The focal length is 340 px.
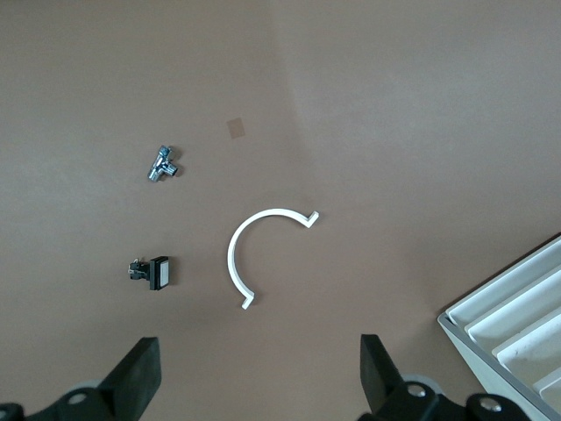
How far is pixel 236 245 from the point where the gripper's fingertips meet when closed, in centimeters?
41.7

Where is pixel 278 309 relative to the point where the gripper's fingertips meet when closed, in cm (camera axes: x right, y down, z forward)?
(0.2, 10.1, 42.1)

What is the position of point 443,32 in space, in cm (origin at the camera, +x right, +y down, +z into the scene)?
(26.1, -29.4, 54.6)

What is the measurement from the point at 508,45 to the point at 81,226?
2.524ft

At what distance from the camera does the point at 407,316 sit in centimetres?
58.6

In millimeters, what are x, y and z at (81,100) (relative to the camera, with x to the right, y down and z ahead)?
(-332, -187, 553)

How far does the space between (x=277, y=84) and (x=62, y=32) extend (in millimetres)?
356

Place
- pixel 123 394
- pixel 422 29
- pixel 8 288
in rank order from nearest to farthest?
1. pixel 123 394
2. pixel 422 29
3. pixel 8 288

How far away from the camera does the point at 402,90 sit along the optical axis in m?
0.553

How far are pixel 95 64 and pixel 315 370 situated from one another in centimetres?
63.4

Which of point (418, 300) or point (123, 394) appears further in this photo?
point (418, 300)

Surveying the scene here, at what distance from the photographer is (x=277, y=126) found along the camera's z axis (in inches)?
21.97

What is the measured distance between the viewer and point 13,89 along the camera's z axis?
0.551 metres

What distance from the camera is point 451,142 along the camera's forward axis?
1.840 feet

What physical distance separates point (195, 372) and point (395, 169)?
492 millimetres

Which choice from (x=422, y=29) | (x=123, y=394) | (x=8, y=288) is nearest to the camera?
(x=123, y=394)

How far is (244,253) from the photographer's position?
576 millimetres

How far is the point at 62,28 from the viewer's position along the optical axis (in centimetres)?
54.3

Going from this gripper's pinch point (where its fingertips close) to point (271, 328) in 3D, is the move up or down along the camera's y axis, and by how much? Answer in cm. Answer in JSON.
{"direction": "down", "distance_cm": 13.5}

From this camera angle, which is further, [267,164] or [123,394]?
[267,164]

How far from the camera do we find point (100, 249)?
576 millimetres

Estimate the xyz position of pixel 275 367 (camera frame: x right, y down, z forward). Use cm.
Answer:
(-1.3, 26.8, 59.4)

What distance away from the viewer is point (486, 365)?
447 mm

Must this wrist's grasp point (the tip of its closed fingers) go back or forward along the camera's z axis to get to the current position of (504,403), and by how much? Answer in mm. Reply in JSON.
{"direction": "back", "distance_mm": 71}

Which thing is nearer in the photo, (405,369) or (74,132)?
(74,132)

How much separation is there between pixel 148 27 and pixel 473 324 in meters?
0.685

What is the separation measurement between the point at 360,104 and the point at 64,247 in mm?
554
